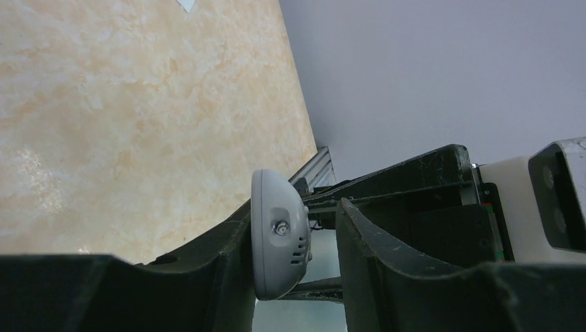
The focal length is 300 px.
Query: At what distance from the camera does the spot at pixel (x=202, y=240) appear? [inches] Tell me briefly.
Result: Depth: 3.6in.
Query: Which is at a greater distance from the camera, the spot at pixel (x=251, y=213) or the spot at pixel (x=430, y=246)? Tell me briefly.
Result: the spot at pixel (x=430, y=246)
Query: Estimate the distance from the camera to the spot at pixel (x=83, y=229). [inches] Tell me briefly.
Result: Somewhere near 11.9in.
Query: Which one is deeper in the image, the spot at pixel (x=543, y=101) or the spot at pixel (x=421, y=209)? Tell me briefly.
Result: I think the spot at pixel (x=543, y=101).
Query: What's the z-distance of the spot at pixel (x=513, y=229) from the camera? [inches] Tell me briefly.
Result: Roughly 5.9in from the viewpoint.
